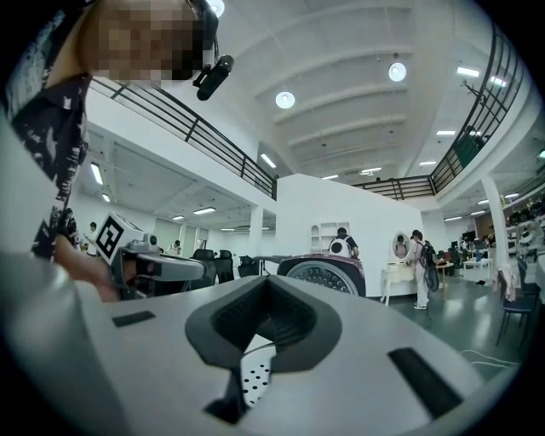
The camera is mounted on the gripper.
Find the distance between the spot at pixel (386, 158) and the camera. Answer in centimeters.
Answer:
538.0 cm
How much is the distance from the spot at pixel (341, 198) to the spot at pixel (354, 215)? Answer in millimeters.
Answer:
569 mm
